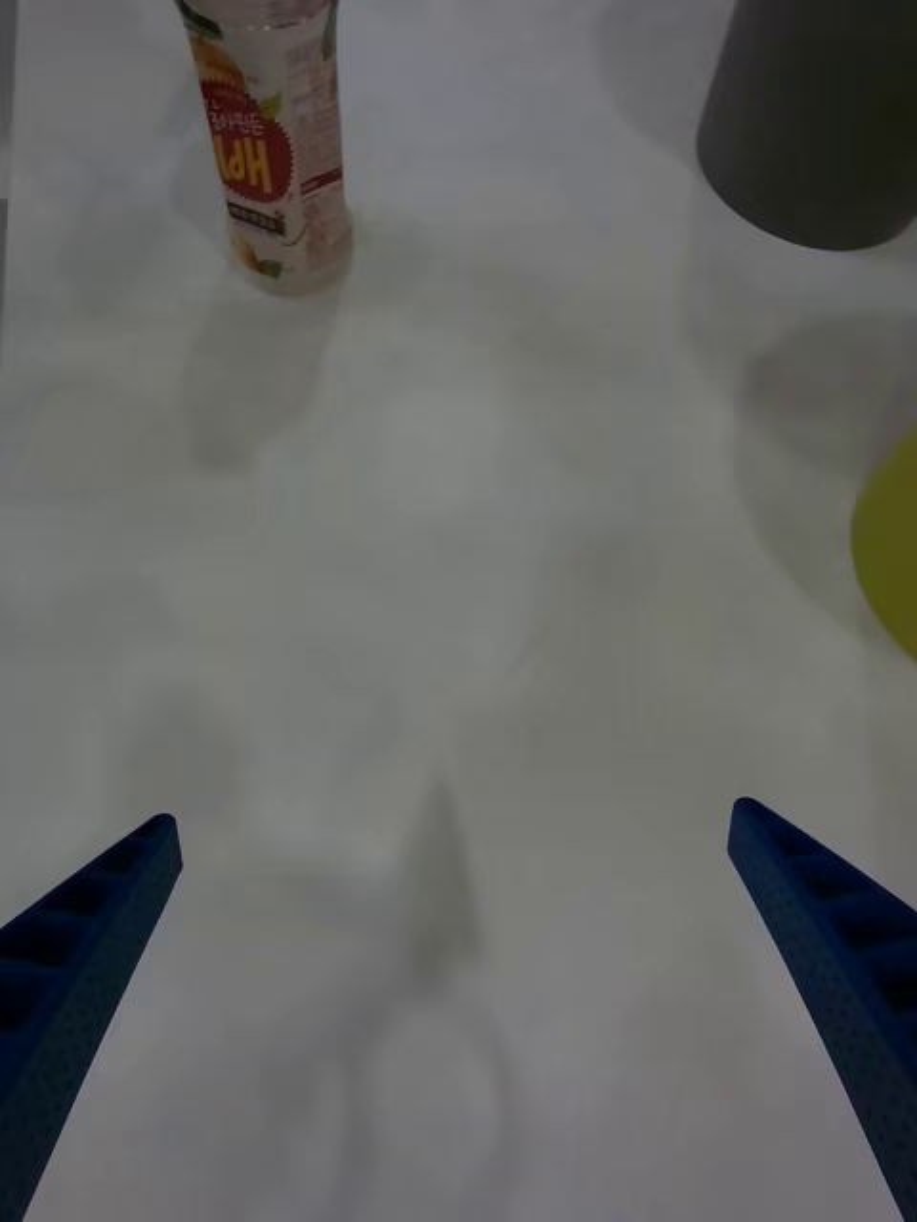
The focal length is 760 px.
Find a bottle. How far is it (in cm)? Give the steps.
Position in the image: (270, 163)
Endpoints: (213, 148), (341, 140)
Apparent size = √((341 − 213)² + (148 − 140)²) = 128 px
True size ≈ 5.9 cm
Distance from the camera = focal length × true size / apparent size = 760 × 5.9 / 128 = 35.0 cm
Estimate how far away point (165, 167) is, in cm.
43.4
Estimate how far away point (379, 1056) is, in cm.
27.9
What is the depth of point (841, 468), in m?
0.409
